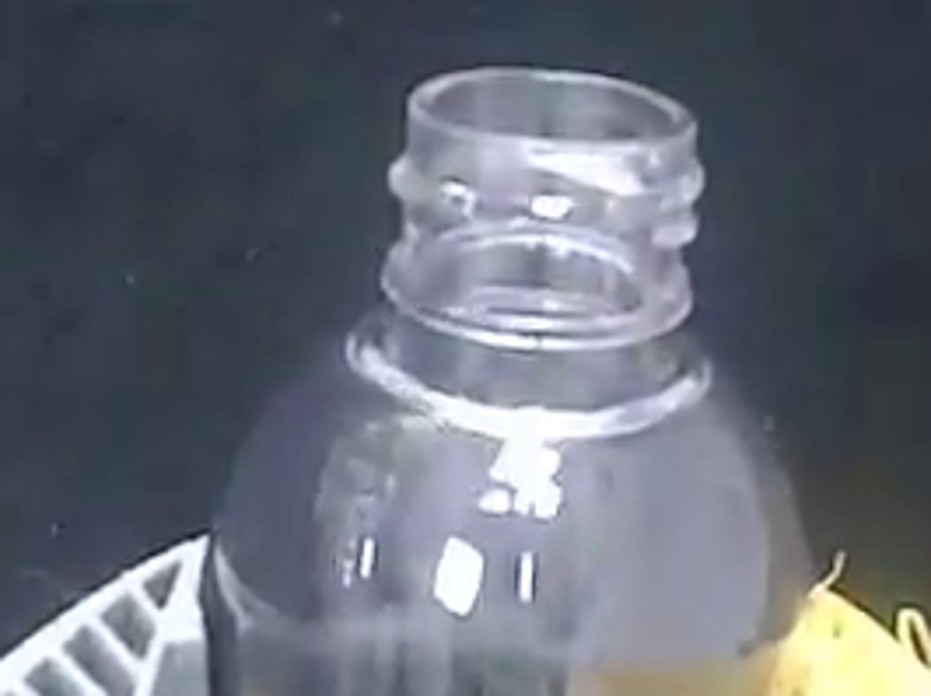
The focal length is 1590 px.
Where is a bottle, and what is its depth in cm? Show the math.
Location: (509, 578)
Opposite edges: (211, 647), (778, 647)
Apparent size = 778 - 211 = 567 px
Physical size ≈ 4.1 cm
Distance = focal length * physical size / apparent size = 1590 * 4.1 / 567 = 11.5 cm
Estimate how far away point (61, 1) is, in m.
0.183
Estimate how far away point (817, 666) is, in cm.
11.7
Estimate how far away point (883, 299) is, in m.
0.191
